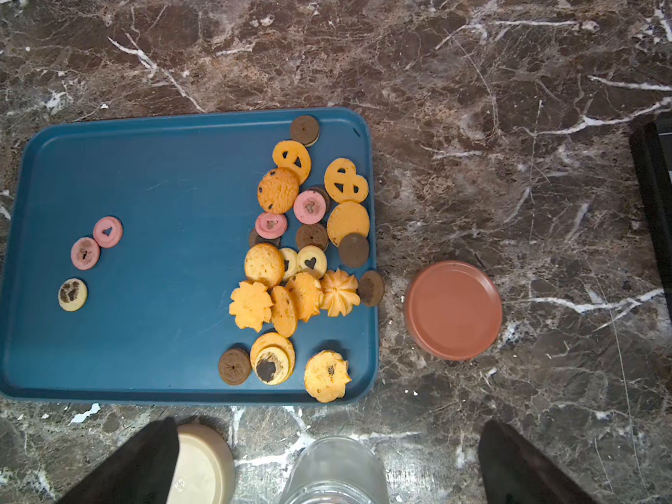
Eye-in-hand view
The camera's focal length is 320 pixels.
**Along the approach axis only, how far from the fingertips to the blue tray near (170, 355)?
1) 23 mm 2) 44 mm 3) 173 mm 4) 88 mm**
3

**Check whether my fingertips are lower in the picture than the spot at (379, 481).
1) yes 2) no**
2

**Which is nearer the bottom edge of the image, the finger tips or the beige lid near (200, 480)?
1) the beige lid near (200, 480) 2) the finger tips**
1

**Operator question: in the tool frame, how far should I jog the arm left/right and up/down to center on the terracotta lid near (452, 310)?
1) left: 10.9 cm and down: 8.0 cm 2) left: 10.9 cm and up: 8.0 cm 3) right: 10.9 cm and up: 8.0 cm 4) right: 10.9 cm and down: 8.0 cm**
4

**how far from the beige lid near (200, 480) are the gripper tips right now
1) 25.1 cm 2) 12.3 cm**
1

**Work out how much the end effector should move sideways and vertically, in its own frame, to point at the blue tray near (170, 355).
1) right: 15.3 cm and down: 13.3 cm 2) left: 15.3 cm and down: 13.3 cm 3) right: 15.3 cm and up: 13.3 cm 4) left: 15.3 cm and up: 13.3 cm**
2

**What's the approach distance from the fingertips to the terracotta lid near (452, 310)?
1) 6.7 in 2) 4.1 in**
1

